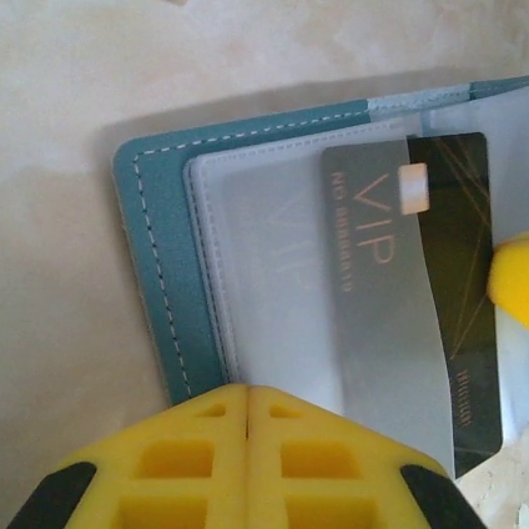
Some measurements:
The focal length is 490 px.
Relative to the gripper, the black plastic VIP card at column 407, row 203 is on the right.
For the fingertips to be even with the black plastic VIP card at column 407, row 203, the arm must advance 3.2 cm.
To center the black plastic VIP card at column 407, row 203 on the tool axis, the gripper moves 3.6 cm right and 3.0 cm up.
